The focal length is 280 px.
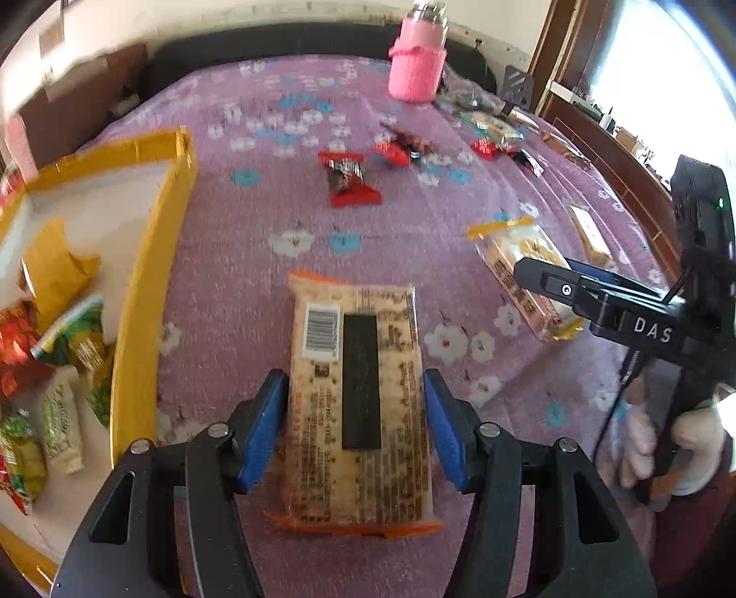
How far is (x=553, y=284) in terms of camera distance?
12.5 cm

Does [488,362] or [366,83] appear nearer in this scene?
[488,362]

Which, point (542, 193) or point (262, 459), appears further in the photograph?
point (542, 193)

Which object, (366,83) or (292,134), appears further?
(366,83)

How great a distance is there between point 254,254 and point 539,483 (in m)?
0.174

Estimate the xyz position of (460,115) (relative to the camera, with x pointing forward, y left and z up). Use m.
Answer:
(0.338, -0.160, 0.280)

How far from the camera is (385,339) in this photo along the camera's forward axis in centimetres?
11.7

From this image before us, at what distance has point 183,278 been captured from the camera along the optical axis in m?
0.145

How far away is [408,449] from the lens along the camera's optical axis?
0.095 meters

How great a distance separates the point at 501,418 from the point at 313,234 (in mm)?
154

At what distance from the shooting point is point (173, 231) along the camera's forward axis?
5.71 inches

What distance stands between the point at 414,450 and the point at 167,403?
0.112 m

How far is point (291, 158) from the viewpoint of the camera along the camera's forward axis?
0.727ft

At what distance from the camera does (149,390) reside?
3.83 inches

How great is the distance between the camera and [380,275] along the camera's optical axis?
164mm

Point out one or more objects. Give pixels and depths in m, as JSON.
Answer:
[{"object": "orange-edged cracker pack", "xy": [359, 396], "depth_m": 0.105}, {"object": "yellow box", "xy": [152, 258], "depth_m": 0.112}]

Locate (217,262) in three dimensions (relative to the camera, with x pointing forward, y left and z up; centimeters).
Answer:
(15.4, 8.1, 2.3)

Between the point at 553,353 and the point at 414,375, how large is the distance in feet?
0.373
